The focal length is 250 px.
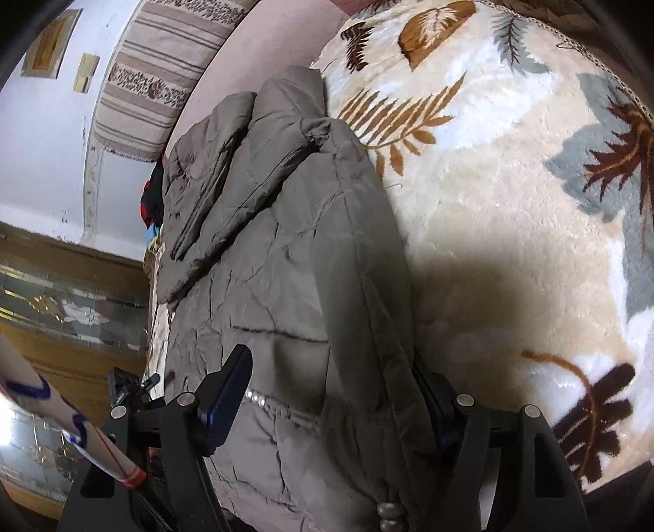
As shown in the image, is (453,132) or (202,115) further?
(202,115)

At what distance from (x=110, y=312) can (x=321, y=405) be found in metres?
1.54

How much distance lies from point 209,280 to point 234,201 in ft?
0.41

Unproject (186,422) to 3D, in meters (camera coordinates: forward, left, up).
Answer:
(0.062, 0.043, -0.044)

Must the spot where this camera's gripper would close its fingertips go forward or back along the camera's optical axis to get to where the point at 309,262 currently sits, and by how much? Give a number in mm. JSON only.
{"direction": "forward", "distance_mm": 33}

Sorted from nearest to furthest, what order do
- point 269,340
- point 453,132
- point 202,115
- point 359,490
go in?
point 359,490 < point 453,132 < point 269,340 < point 202,115

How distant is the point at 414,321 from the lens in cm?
11.5

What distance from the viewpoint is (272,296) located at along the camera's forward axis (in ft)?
0.61

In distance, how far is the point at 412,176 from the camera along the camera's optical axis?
0.13m

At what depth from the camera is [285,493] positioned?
0.13 metres

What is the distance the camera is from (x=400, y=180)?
0.459 ft

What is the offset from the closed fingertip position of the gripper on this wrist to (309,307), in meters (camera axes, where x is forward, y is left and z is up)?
(0.024, 0.009, 0.021)

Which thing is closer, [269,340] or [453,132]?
[453,132]

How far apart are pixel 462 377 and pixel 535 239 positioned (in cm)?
6.7

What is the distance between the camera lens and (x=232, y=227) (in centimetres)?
26.5

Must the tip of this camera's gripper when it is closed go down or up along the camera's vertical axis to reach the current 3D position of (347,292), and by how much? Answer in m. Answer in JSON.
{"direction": "up", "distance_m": 0.032}

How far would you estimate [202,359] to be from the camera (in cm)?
27.0

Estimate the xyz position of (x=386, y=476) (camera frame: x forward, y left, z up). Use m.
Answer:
(0.079, -0.027, -0.081)

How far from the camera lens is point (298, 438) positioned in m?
0.12

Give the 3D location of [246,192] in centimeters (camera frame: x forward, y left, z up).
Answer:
(23.9, 7.8, 9.2)

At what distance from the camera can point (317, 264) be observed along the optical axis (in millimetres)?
130

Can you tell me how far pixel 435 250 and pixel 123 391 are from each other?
49.5cm

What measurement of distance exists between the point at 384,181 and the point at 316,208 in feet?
0.16

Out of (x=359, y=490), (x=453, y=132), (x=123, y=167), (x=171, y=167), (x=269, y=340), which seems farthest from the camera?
(x=123, y=167)

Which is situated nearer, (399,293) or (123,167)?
(399,293)

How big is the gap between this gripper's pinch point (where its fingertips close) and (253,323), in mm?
90

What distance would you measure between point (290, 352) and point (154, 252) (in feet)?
3.58
